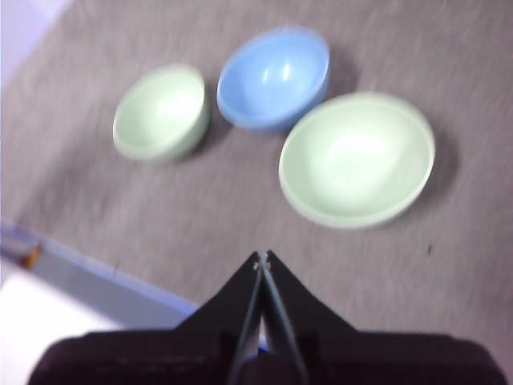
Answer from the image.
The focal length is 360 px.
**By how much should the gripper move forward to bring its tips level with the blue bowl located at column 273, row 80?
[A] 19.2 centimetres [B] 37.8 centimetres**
B

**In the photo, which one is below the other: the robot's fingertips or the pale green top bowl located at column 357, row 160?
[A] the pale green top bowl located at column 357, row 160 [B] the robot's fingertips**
B

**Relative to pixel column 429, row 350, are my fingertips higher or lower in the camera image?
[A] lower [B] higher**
B

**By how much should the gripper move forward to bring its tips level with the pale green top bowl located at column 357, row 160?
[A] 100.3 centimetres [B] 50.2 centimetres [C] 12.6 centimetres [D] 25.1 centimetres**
D

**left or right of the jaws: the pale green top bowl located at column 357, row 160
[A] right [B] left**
A

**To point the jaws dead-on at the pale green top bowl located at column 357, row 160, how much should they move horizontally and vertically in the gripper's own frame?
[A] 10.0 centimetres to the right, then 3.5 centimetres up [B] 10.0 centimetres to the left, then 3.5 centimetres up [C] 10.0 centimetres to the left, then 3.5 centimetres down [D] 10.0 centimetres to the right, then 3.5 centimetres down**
D

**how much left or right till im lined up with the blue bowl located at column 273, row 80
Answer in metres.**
0.015 metres to the right

